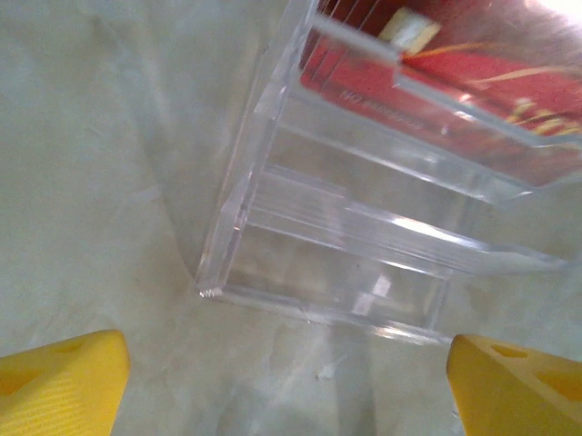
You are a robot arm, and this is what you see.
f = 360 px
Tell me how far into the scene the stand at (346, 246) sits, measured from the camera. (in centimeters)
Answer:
14.6 centimeters
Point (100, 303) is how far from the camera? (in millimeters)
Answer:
129 millimeters
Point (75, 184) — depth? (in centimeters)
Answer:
12.2 centimeters
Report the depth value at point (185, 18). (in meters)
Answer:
0.122 meters
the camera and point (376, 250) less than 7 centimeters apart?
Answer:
nope
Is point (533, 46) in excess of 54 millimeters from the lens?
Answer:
yep
